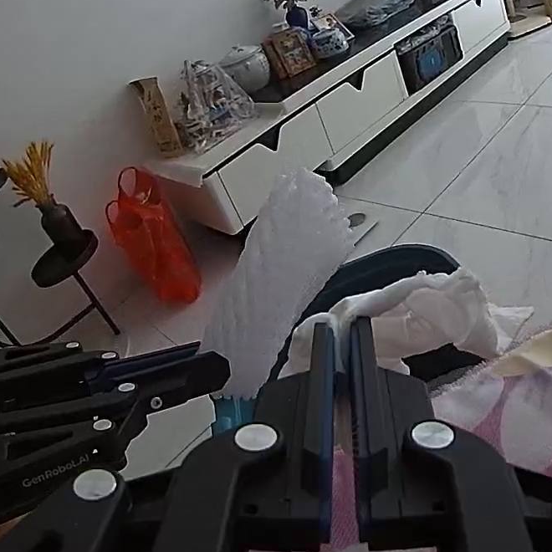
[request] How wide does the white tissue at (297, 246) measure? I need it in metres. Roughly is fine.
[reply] 0.04 metres
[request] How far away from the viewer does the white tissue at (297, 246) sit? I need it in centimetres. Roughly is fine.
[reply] 24 centimetres
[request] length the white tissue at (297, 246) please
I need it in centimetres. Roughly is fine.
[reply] 10 centimetres
